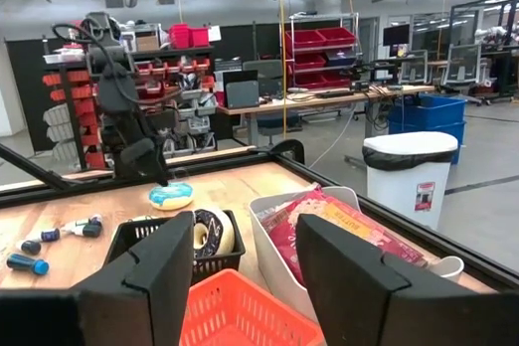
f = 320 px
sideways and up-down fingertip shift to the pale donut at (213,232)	1.1 cm to the left, 13.7 cm down
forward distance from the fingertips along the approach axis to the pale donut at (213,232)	21.9 cm
